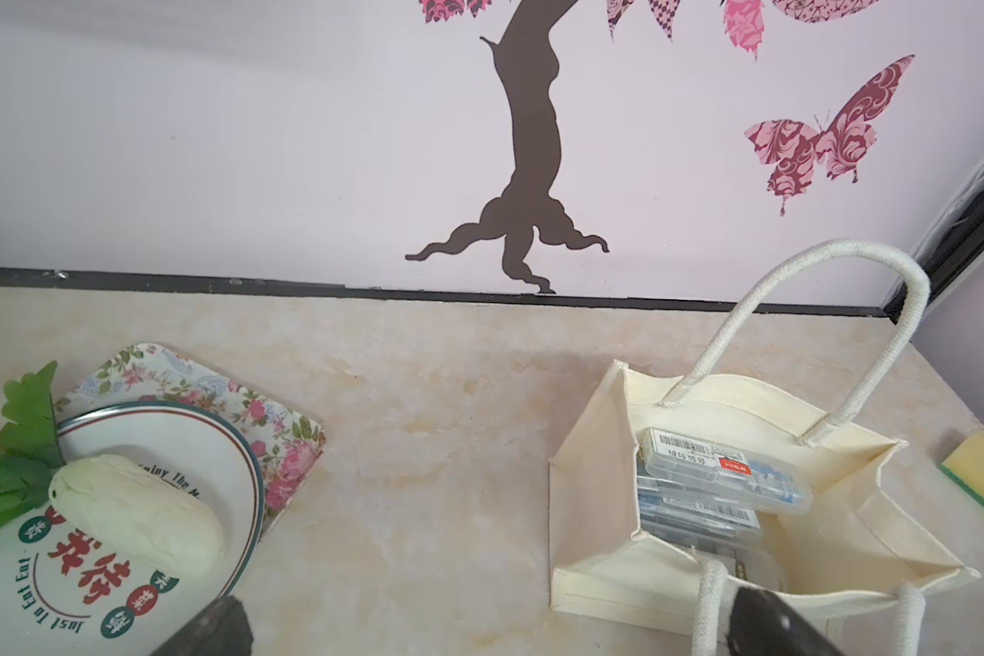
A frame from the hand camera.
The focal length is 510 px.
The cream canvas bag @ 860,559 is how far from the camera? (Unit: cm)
The cream canvas bag @ 860,559 sits about 35.6 cm away.
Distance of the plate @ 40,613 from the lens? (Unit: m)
Looks like 0.325 m.
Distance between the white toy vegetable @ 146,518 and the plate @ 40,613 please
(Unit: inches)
Looks like 3.3 in.
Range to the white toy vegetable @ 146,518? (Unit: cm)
Estimated at 33.1 cm.
